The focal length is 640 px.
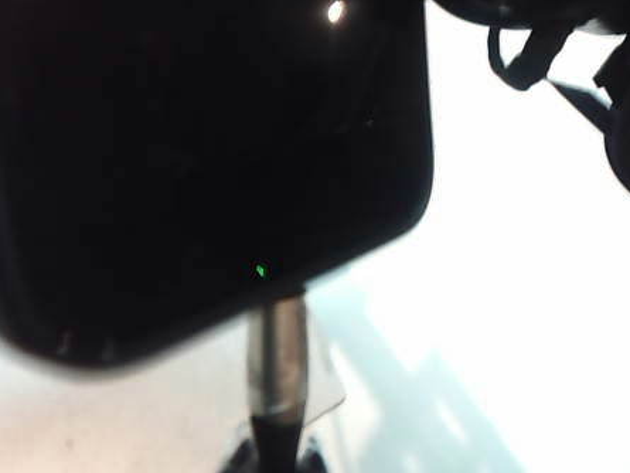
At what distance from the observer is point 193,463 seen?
0.773 ft

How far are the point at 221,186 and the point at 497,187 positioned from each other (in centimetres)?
48.5

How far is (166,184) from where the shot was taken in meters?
0.076

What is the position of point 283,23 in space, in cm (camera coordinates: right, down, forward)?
(-0.4, -2.9, 8.7)

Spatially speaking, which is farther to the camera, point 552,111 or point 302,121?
point 552,111

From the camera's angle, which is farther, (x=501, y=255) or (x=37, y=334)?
(x=501, y=255)

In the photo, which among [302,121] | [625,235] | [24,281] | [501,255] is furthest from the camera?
[625,235]

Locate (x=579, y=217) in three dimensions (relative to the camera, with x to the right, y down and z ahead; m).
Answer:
(0.262, -0.019, 0.627)

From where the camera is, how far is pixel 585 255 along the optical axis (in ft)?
1.945

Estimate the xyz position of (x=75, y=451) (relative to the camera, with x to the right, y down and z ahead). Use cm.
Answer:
(-7.5, 6.7, 21.1)

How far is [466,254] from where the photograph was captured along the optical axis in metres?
0.455

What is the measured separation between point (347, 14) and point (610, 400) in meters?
0.488

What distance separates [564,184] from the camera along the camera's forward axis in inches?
25.03

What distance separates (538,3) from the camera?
131mm

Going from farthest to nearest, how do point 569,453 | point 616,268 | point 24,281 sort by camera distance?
point 616,268
point 569,453
point 24,281

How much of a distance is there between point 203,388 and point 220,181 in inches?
7.23

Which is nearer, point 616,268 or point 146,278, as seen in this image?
point 146,278

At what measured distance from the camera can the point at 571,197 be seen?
63.6 centimetres

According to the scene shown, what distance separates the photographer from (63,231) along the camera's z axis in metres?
0.067

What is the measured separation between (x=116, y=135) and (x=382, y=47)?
0.050 meters

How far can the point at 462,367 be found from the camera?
0.393m

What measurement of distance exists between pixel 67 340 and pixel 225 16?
0.140 feet
